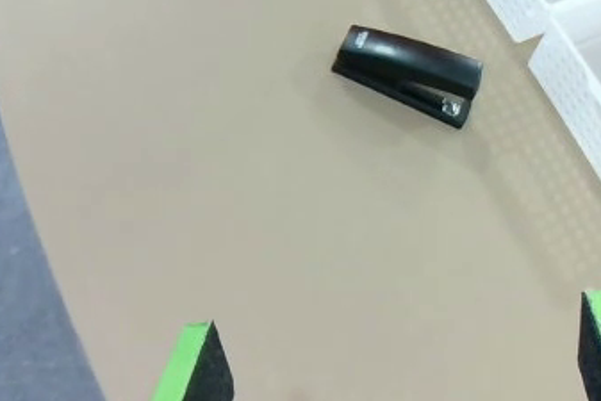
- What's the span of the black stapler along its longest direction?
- 11.0 cm
